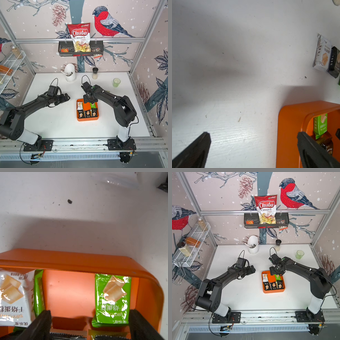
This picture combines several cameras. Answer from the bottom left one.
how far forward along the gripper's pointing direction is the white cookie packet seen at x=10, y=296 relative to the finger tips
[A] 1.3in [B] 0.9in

[A] 1.3in

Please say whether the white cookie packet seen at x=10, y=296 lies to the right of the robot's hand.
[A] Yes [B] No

[B] No

